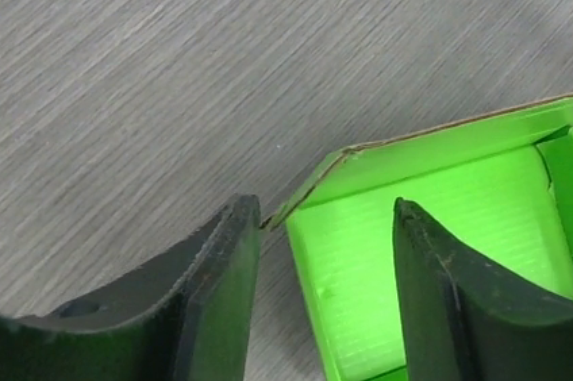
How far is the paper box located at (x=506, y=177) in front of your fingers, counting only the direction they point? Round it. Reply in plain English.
Looks like 6 cm.
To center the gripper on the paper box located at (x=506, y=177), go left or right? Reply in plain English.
Right.
